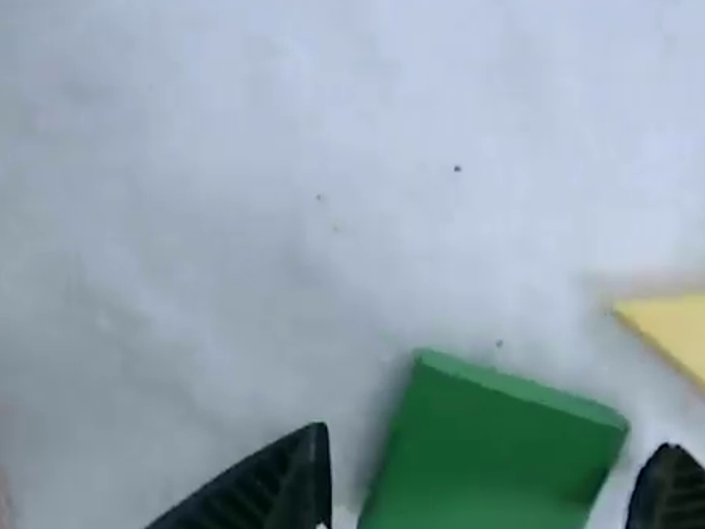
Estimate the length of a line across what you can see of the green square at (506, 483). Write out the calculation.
True size ≈ 3.5 cm
Edges: (389, 444), (590, 511)
Size in pixels = sqrt((590 - 389)^2 + (511 - 444)^2) = 212 px
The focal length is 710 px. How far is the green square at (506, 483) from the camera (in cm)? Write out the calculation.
Distance from the camera = focal length * true size / size in pixels = 710 * 3.5 / 212 = 11.7 cm
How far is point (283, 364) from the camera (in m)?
0.122
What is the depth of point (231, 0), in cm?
10.6
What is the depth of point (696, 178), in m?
0.111
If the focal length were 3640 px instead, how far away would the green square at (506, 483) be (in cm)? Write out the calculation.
Distance from the camera = focal length * true size / size in pixels = 3640 * 3.5 / 212 = 60.1 cm
